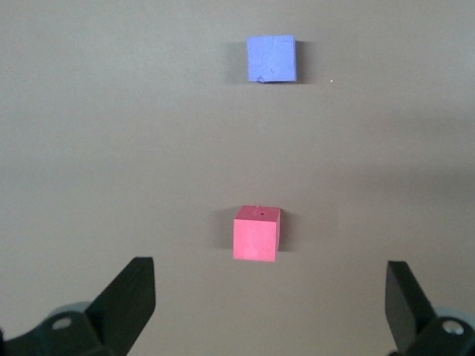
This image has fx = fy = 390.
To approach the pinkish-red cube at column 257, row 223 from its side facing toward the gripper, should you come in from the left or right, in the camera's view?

Right

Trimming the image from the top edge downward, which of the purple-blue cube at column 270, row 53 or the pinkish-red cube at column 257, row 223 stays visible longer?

The pinkish-red cube

